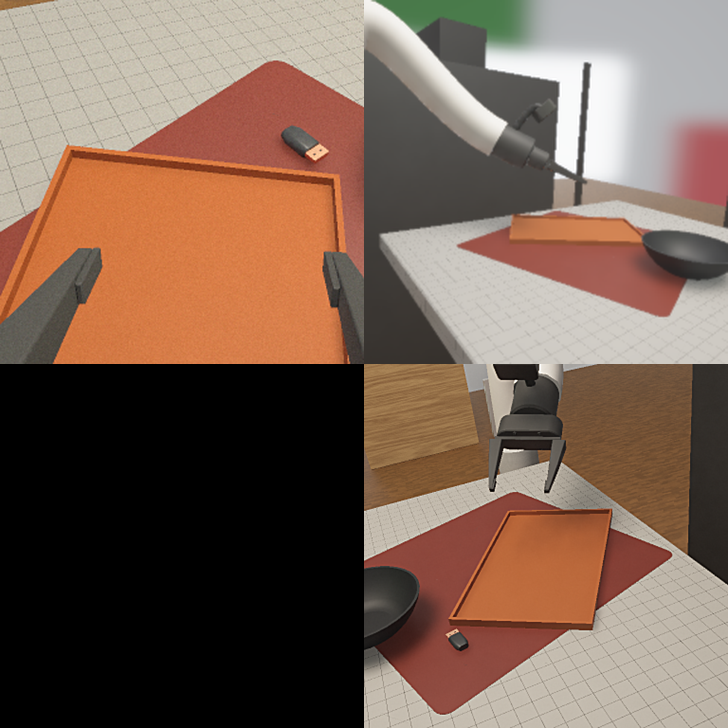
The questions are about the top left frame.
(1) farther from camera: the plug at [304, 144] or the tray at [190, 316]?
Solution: the plug
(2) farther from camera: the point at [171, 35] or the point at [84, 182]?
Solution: the point at [171, 35]
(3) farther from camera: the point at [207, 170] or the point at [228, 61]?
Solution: the point at [228, 61]
